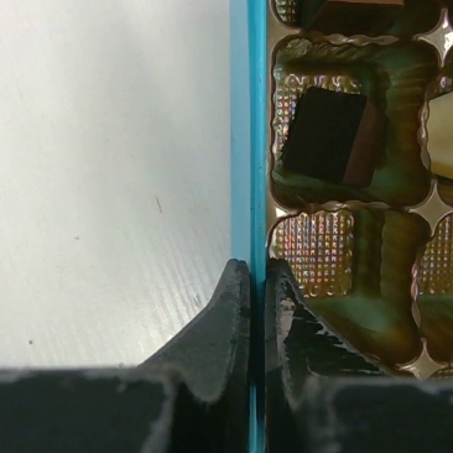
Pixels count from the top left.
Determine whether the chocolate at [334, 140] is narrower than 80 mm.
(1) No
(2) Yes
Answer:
(2)
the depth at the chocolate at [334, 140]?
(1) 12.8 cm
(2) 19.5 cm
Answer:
(2)
